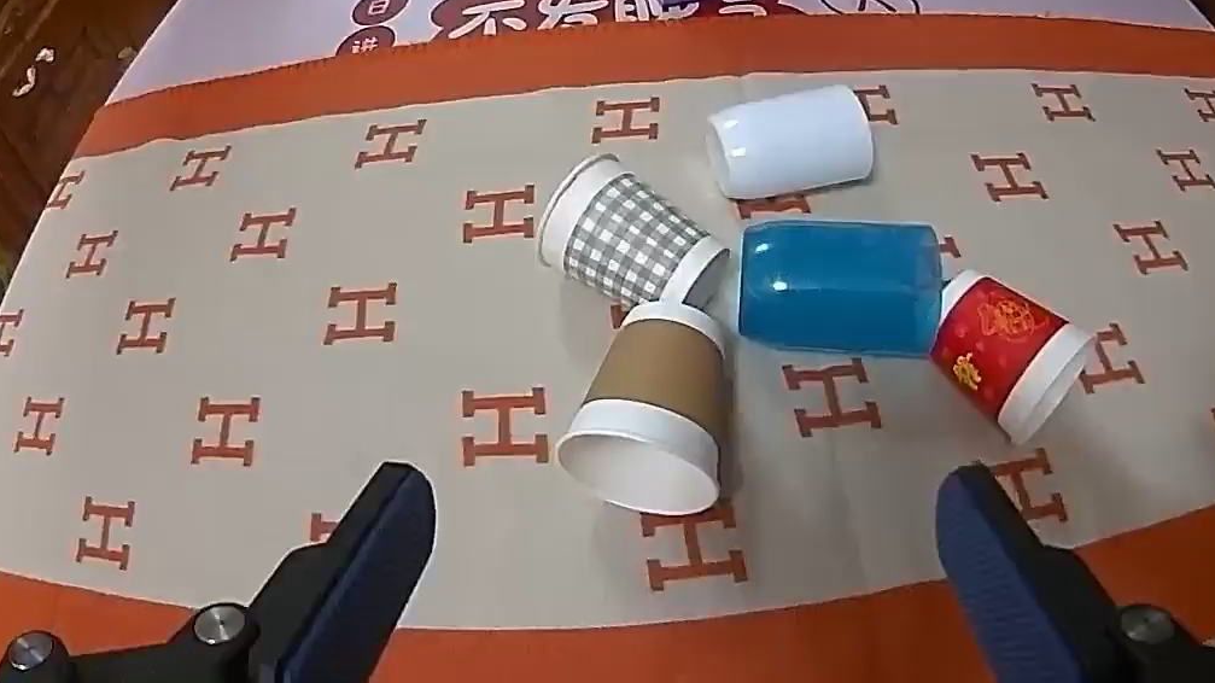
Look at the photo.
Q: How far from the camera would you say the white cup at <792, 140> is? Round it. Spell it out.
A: seventeen inches
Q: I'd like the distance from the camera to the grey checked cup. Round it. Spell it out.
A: fifteen inches
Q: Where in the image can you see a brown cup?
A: <654, 398>
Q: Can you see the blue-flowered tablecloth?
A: no
